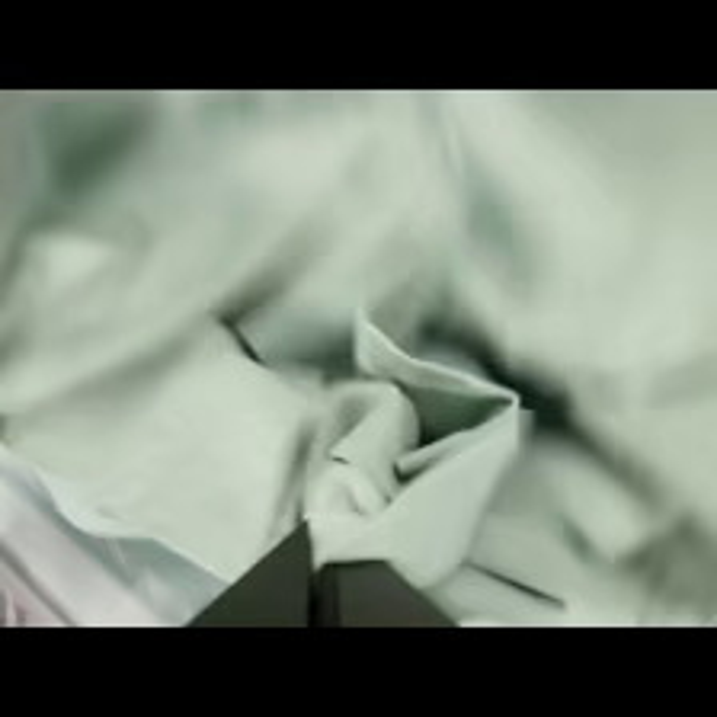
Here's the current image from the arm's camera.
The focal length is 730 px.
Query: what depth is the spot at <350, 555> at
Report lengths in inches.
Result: 6 inches
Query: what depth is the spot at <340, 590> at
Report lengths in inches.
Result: 6 inches
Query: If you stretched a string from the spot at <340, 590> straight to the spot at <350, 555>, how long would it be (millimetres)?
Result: 14 millimetres
